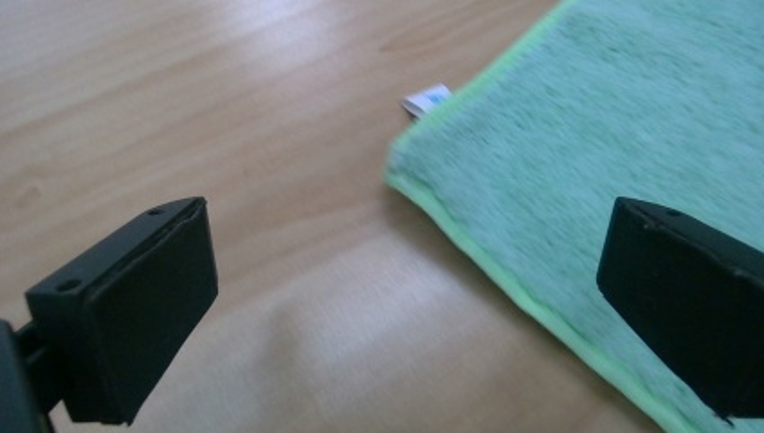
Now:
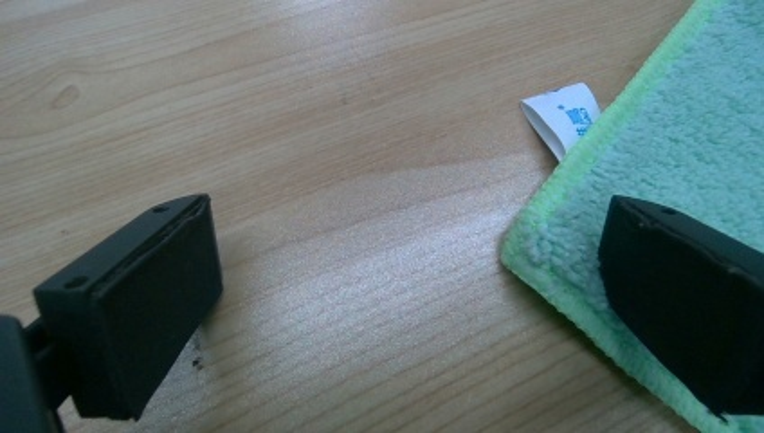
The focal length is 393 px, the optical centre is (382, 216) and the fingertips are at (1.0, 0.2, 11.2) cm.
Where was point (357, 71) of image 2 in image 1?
[256, 148]
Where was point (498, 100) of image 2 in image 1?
[365, 157]
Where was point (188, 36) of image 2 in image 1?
[125, 136]
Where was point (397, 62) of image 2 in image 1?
[287, 137]
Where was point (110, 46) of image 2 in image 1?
[63, 151]
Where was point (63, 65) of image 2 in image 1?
[27, 172]
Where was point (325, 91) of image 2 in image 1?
[231, 167]
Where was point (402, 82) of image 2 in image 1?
[292, 153]
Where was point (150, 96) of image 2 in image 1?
[96, 188]
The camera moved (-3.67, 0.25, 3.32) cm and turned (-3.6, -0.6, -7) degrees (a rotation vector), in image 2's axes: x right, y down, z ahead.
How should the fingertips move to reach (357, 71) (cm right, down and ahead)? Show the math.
Same point in image 1: (256, 148)
Lens distortion: small
With the camera's turn undone = (256, 148) rotated by (3.6, 0.6, 7) degrees = (270, 108)
Shift in x = 270 - 357 = -87 px
Pixels from centre = 270 - 382 = -112 px
Depth = (focal length · move right - pixels from centre · move ahead) / shift = (393 · (-3.67) - (-112) · 3.32) / (-87) = (-1442.31 - (-371.84)) / (-87) = -1070.47 / (-87) = 12.3 cm
Right of the camera = (x - centre x) · depth / focal length = (357 - 382) · 12.3 / 393 = -0.8 cm
Down from the camera = (y - centre y) · depth / focal length = (71 - 216) · 12.3 / 393 = -4.5 cm
From the fingertips = (right, down, depth) - fingertips = (-0.8, -4.5, 12.3) - (1.0, 0.2, 11.2) = (-1.8, -4.7, 1.1) cm
Between the fingers? no
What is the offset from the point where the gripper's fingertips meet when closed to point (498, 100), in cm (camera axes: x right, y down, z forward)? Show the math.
Same point in image 1: (365, 157)
Lens distortion: small
With the camera's turn undone = (365, 157) rotated by (3.6, 0.6, 7) degrees = (378, 130)
Shift in x = 378 - 498 = -120 px
Pixels from centre = 378 - 382 = -4 px
Depth = (focal length · move right - pixels from centre · move ahead) / shift = (393 · (-3.67) - (-4) · 3.32) / (-120) = (-1442.31 - (-13.28)) / (-120) = -1429.03 / (-120) = 11.9 cm
Right of the camera = (x - centre x) · depth / focal length = (498 - 382) · 11.9 / 393 = 3.5 cm
Down from the camera = (y - centre y) · depth / focal length = (100 - 216) · 11.9 / 393 = -3.5 cm
From the fingertips = (right, down, depth) - fingertips = (3.5, -3.5, 11.9) - (1.0, 0.2, 11.2) = (2.5, -3.7, 0.7) cm
Between the fingers? no
